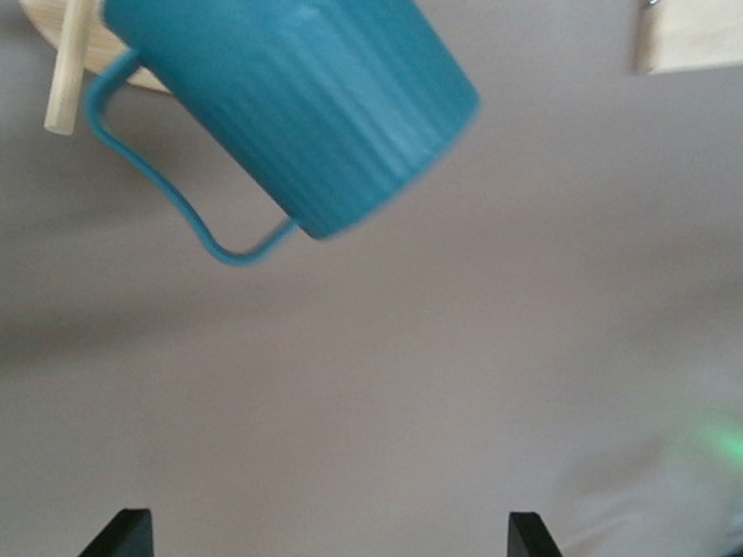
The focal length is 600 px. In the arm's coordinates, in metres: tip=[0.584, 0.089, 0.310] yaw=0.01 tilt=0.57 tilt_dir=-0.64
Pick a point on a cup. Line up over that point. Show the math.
Cup: at (290, 72)
Spot straight below the gripper: (148, 225)
Error right in the image ≈ 0.014 m
Error up in the image ≈ 0.113 m
Image right, in the arm's axes = (cos(yaw), sin(yaw)) = (cos(0.01), sin(0.01)) = (1.000, 0.010)
Image up, in the arm's axes = (-sin(yaw), cos(yaw)) = (-0.010, 1.000)
Move = error right × image right + error up × image up = 0.014 × (1.000, 0.010) + 0.113 × (-0.010, 1.000) = (0.013, 0.113) m
New position = tip + move = (0.584, 0.089) + (0.013, 0.113) = (0.597, 0.202) m
Length of the move = √(0.013² + 0.113²) = 0.114 m
Lined up already (within 0.02 m)? 0.114 ≥ 0.02, so no
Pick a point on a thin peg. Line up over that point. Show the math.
Thin peg: at (65, 56)
Spot straight below the gripper: (148, 225)
Error right in the image ≈ -0.036 m
Error up in the image ≈ 0.115 m
Image right, in the arm's axes = (cos(yaw), sin(yaw)) = (cos(0.01), sin(0.01)) = (1.000, 0.010)
Image up, in the arm's axes = (-sin(yaw), cos(yaw)) = (-0.010, 1.000)
Move = error right × image right + error up × image up = -0.036 × (1.000, 0.010) + 0.115 × (-0.010, 1.000) = (-0.037, 0.115) m
New position = tip + move = (0.584, 0.089) + (-0.037, 0.115) = (0.547, 0.204) m
Length of the move = √((-0.037)² + 0.115²) = 0.121 m
Lined up already (within 0.02 m)? 0.121 ≥ 0.02, so no
